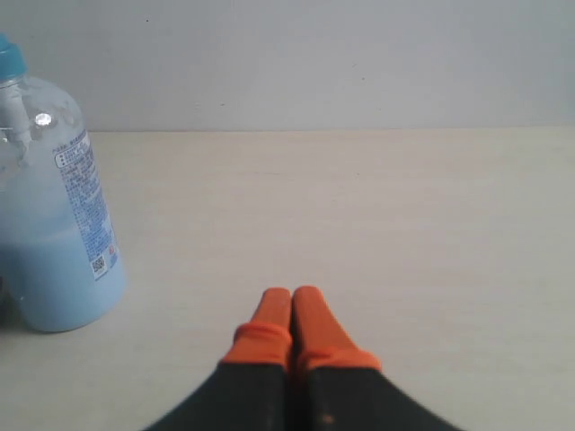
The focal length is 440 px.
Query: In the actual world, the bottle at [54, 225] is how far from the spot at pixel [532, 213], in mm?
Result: 469 millimeters.
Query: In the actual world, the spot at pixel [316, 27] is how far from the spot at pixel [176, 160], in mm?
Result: 267 millimeters.
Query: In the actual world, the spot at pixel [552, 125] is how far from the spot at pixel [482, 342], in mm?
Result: 478 millimeters.
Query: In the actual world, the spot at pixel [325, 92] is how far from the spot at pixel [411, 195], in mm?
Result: 224 millimeters.
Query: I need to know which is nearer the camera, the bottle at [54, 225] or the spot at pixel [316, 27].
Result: The bottle at [54, 225].
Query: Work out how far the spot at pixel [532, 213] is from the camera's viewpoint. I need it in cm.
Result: 49 centimeters.
